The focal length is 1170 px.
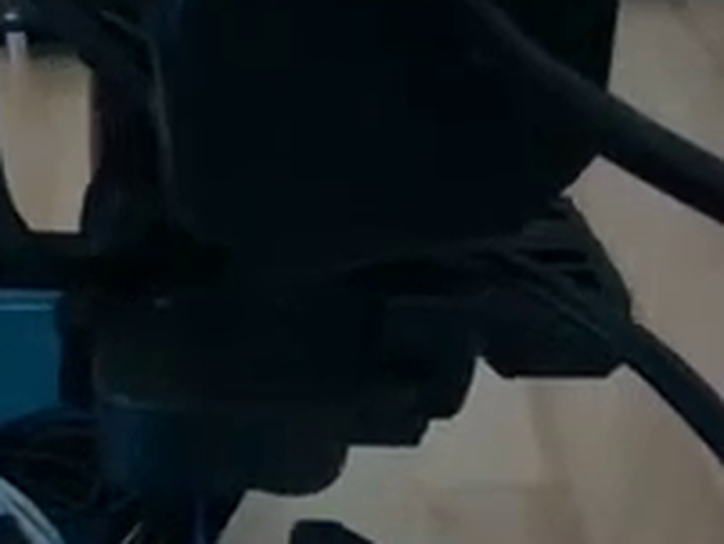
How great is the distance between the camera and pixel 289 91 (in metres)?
0.156

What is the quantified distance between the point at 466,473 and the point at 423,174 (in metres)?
0.264

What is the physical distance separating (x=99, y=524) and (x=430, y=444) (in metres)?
0.131

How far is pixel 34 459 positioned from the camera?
36.2 cm

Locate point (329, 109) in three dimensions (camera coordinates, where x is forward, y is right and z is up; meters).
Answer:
(0.159, -0.005, 0.021)

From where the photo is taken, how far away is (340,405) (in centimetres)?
21.7

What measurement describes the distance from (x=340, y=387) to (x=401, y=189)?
0.061m

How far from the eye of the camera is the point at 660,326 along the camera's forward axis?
48.5 cm

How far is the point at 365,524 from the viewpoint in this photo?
39.5 centimetres

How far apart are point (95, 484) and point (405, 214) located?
224 mm

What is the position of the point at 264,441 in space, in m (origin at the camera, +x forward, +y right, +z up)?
(0.217, -0.018, -0.031)

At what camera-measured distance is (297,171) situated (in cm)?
16.2

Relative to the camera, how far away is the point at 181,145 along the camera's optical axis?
0.157 m

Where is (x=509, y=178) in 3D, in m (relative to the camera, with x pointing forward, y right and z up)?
(0.170, 0.019, 0.012)

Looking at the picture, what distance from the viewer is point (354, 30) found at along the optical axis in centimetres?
15.5

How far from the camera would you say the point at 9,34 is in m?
0.664
